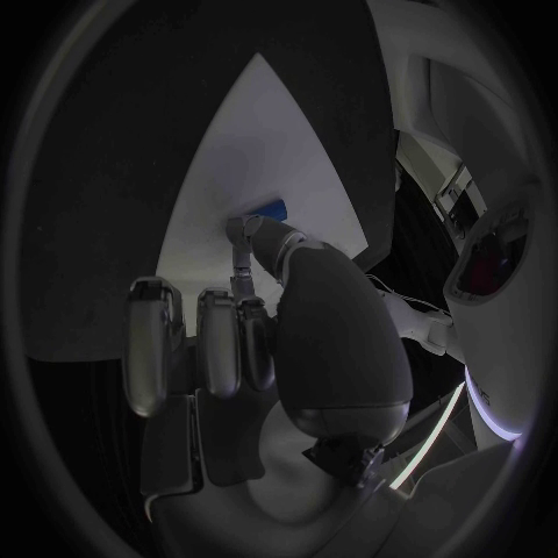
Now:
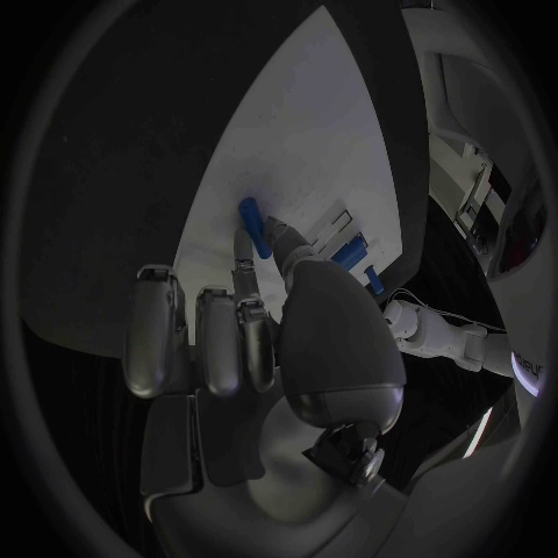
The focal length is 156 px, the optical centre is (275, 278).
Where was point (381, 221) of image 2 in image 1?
[340, 230]
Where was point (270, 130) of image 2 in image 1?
[215, 196]
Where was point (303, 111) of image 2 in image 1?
[245, 171]
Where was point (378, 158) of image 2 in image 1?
[331, 187]
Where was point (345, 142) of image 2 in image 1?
[293, 184]
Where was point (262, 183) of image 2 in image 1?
[215, 232]
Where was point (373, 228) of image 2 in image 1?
[332, 237]
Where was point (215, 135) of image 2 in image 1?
[168, 209]
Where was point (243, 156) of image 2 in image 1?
[195, 219]
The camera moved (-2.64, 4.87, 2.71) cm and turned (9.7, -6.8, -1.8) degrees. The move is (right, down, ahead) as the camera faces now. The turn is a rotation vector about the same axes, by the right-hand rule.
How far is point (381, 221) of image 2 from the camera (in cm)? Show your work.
Same point in image 1: (340, 230)
Lens distortion: too large to triangulate
Depth by eye ~ 19.1 cm
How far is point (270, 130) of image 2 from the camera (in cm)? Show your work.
Same point in image 1: (215, 196)
Lens distortion: too large to triangulate
Depth by eye ~ 8.7 cm
